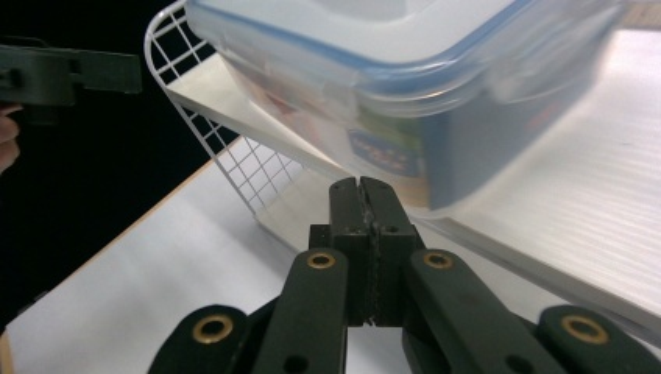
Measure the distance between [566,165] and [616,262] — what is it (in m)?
0.04

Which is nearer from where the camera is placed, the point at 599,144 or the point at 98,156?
the point at 599,144

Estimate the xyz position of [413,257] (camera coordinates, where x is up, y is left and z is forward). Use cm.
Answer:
(-1.5, -1.8, 7.1)

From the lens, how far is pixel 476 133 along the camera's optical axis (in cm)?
11.8

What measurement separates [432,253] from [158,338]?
0.39m

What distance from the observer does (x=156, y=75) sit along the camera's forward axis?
298mm

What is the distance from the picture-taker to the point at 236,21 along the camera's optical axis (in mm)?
165

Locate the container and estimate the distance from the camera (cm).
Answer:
(406, 77), 10.1 cm

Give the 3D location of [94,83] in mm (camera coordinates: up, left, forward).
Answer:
(68, 156, 223)

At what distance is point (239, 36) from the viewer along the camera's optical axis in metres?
0.17

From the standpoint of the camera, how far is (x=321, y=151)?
0.584ft

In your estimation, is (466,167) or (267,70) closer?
(466,167)

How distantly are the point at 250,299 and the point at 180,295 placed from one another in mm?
96

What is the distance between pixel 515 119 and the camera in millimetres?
127

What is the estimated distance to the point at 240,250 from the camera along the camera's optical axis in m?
0.42

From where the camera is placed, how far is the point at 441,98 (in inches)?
4.03

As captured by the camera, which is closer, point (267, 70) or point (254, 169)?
point (267, 70)

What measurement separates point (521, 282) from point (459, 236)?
0.654 ft
